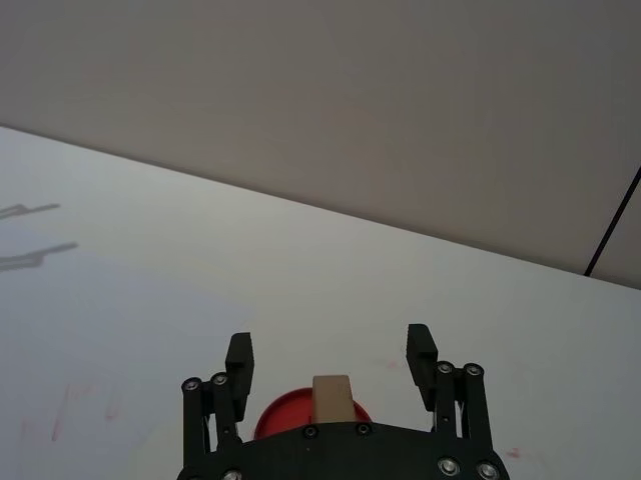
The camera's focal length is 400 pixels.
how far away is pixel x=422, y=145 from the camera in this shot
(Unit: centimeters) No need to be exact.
About 39 cm.
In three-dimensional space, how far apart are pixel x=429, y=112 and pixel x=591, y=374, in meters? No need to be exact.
I get 0.25 m.
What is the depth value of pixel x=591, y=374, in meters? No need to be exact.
Roughly 0.29 m.
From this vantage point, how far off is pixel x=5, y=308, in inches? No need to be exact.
Its depth is about 11 in.
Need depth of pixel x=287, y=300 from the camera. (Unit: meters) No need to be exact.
0.32 m.
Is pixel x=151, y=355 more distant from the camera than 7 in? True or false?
True.
